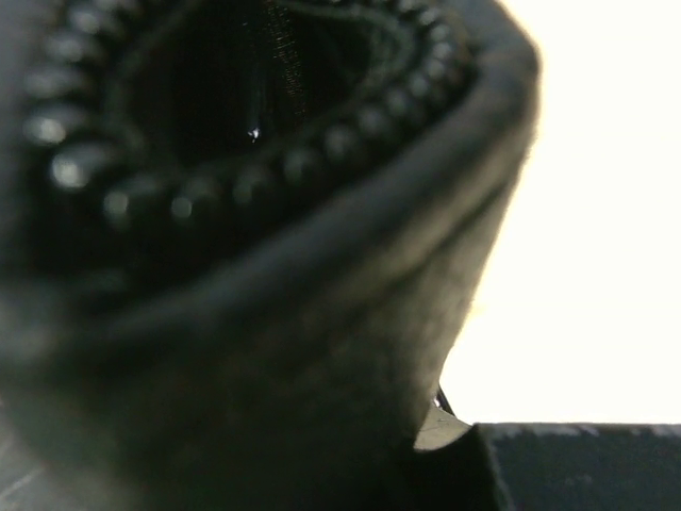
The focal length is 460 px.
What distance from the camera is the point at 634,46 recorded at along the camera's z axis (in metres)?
0.309

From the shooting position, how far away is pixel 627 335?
0.307 m

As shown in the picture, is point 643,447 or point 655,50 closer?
point 643,447

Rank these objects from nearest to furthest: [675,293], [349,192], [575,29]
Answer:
[349,192] → [675,293] → [575,29]

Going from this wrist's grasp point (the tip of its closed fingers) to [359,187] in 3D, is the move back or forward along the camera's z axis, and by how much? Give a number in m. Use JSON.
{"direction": "back", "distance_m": 0.096}

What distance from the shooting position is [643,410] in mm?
302

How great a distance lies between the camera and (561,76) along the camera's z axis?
12.86 inches

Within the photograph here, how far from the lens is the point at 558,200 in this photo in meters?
0.326

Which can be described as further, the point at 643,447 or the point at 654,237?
the point at 654,237

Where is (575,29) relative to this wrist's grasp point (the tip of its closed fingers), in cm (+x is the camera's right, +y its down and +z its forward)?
(17.0, -18.2, 17.6)

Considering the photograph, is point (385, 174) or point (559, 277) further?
point (559, 277)

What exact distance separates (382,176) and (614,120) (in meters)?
0.323

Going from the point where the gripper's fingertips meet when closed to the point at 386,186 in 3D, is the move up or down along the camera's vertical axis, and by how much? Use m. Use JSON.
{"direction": "up", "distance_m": 0.036}

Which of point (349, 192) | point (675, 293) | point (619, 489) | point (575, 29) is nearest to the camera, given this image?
point (619, 489)

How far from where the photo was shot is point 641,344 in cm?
30.4

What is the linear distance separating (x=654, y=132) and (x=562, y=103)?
0.058m

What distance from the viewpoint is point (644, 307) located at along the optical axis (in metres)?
0.303

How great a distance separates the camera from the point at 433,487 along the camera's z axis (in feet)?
0.098

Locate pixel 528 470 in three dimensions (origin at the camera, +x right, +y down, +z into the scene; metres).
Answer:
(0.012, 0.014, 0.031)

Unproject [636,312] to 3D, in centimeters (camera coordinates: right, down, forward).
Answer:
(18.9, 3.7, 30.5)

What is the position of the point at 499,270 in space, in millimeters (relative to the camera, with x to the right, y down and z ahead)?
(114, 11, 341)

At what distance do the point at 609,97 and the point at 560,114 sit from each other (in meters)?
0.030

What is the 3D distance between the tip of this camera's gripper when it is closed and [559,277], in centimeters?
23.9

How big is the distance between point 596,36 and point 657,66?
0.042m

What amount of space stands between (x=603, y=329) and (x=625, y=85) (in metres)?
0.159

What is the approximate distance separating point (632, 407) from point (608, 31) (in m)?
0.245

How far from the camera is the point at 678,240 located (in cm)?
29.7
